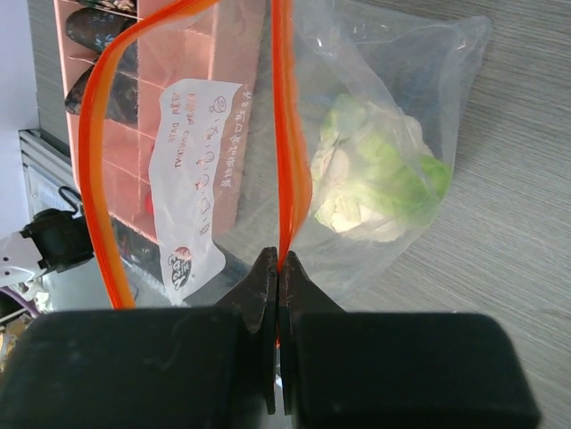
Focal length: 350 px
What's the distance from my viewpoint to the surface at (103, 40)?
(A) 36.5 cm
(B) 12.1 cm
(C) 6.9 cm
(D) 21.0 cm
A
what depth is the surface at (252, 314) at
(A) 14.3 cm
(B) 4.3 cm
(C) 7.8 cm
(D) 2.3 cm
C
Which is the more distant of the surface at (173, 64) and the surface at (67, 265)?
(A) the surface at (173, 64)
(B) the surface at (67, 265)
B
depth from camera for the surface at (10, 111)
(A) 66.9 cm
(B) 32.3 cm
A
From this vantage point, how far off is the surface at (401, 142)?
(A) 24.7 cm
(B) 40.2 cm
A
